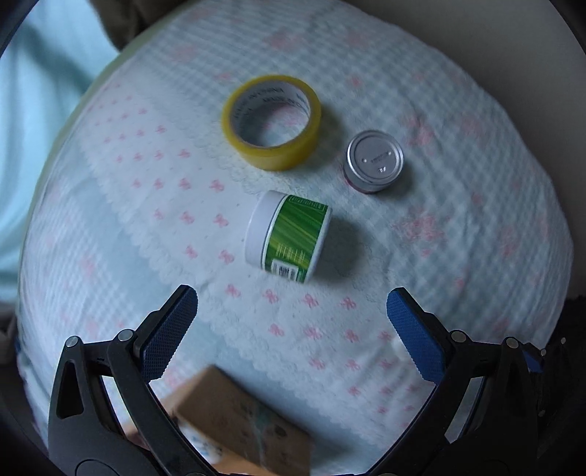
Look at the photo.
Question: Find the distance between the bed located at (458, 234) and the camera. Round it. Write numbers in words.
Answer: Eight inches

Question: From where this photo was taken, how far away is the yellow tape roll located at (273, 122)? Round it. Write numbers in words.
Answer: Nine inches

Question: Can you tell me which is farther away, the green-labelled white plastic jar located at (289, 237) or the surface at (262, 389)?
Answer: The surface at (262, 389)

Question: Which is farther from the spot the photo was taken from, the surface at (200, 395) or the surface at (206, 300)?
Answer: The surface at (206, 300)

Question: Distance from camera to the surface at (239, 99): does it exceed 5 inches?
Answer: Yes

Question: At what distance from the camera does the surface at (254, 48) appear? Round it. Write numbers in words.
Answer: Nine inches

Question: Find the distance between the yellow tape roll located at (273, 122) and the green-labelled white plastic jar located at (289, 237). Round it. Write numbers in words.
Answer: Five inches

